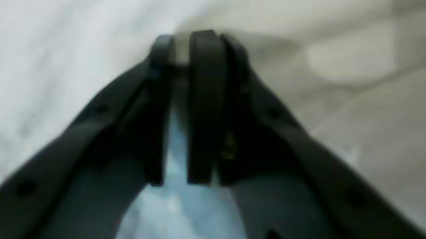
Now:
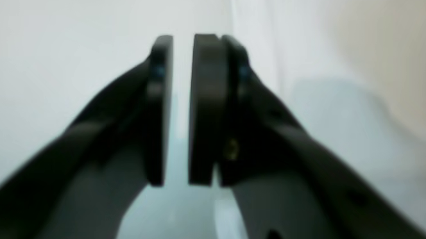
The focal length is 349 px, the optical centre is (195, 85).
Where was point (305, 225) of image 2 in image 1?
on the gripper
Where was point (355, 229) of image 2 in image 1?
on the gripper
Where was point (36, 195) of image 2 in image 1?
on the gripper
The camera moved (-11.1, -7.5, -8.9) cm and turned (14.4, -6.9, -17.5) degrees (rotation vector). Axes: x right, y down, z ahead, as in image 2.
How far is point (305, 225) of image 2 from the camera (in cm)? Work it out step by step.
In image 1: it moves with the camera, so can't triangulate
Estimated depth ~ 6.7 cm
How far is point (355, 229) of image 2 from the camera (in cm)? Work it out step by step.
In image 1: it moves with the camera, so can't triangulate
Estimated depth ~ 5.6 cm
